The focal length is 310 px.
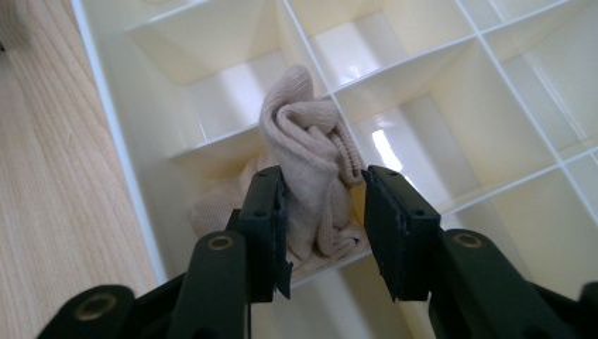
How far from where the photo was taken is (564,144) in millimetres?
156

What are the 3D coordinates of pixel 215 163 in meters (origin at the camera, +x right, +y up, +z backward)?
(-0.034, 0.002, -0.124)

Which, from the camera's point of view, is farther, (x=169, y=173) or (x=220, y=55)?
(x=220, y=55)

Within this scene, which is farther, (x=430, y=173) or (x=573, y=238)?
(x=430, y=173)

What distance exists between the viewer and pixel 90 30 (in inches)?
3.50

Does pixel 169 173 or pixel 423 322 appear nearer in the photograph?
pixel 169 173

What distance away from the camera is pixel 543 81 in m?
0.163

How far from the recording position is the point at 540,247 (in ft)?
0.433

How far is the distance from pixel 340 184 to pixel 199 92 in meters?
0.110

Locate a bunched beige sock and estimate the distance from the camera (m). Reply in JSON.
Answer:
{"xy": [310, 151], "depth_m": 0.080}

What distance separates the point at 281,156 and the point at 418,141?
10.4 cm

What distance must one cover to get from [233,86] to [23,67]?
0.123 meters

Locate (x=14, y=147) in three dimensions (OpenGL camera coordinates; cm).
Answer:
(-15.3, 1.2, -16.4)

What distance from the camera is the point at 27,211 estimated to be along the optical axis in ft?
0.513

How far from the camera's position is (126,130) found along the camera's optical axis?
0.279ft

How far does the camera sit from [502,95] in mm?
120

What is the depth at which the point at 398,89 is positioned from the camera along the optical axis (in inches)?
5.64

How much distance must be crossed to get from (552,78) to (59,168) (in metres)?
0.264
